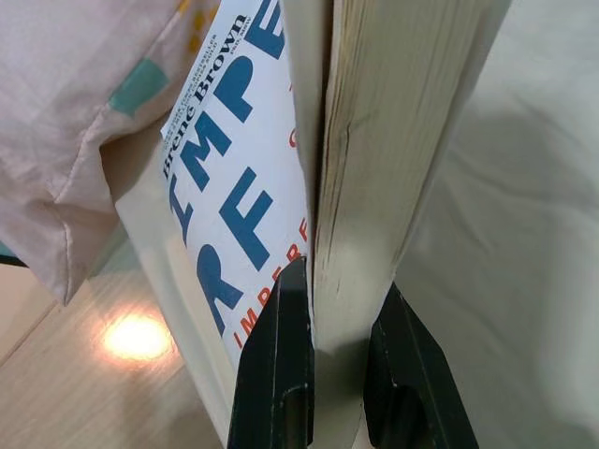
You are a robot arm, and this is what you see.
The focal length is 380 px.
1. How much distance lies between the spot at pixel (91, 174) and the book located at (235, 187), point to point (centimetres)? Tell me briefly.
Best guess: 14.4 cm.
2. Report the depth value at the book located at (235, 187). [centimetres] Tell me briefly.
Roughly 15.0 cm.
3. How far does the camera sit from the spot at pixel (91, 208) (centimetres)? Tell me briefly.
Close to 26.3 cm.
4. Quick sanity check: the spot at pixel (91, 174) more than 60 cm out from the camera? Reply YES or NO.
NO.
5. Depth-wise, the spot at pixel (25, 196) or the spot at pixel (580, 344): which comes first? Answer in a sentence.
The spot at pixel (580, 344) is nearer the lens.
6. Is the distance from the camera to the spot at pixel (313, 131) greater than the distance to the spot at pixel (539, 343)? Reply YES or NO.
NO.
